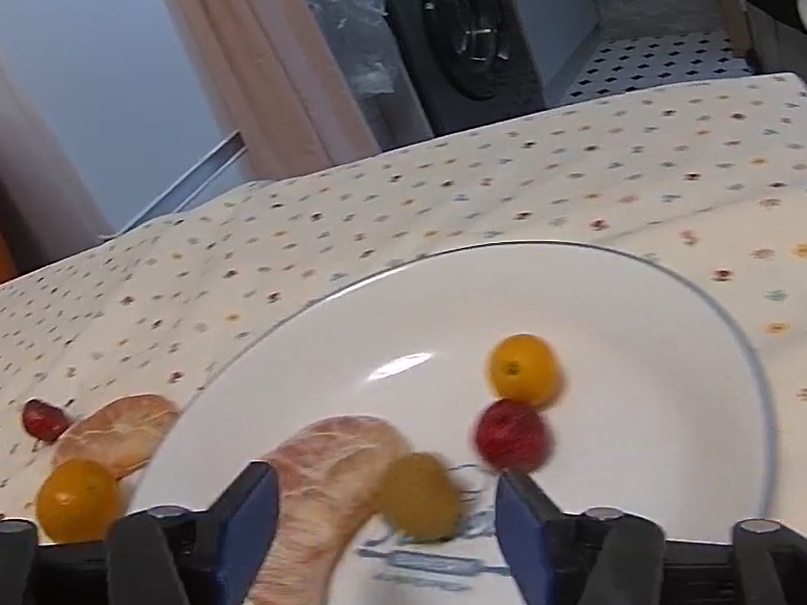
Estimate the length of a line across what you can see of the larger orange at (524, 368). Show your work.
True span ~ 2.6 cm
Edge pixels: (489, 358), (562, 379)
Span in pixels = sqrt((562 - 489)**2 + (379 - 358)**2) = 76 px
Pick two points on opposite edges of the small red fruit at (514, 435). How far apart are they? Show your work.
True span ~ 2.4 cm
Edge pixels: (474, 433), (550, 438)
Span in pixels = sqrt((550 - 474)**2 + (438 - 433)**2) = 76 px
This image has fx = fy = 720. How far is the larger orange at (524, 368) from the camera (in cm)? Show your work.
Depth = focal length * true span / span in pixels = 720 * 2.6 / 76 = 24.6 cm
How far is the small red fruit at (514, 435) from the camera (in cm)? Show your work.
Depth = focal length * true span / span in pixels = 720 * 2.4 / 76 = 22.7 cm
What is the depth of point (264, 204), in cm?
49.7
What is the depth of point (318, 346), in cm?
28.2
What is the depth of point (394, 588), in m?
0.21
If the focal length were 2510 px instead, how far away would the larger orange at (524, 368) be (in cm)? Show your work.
Depth = focal length * true span / span in pixels = 2510 * 2.6 / 76 = 85.9 cm
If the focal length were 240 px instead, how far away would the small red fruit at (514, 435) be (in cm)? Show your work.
Depth = focal length * true span / span in pixels = 240 * 2.4 / 76 = 7.6 cm
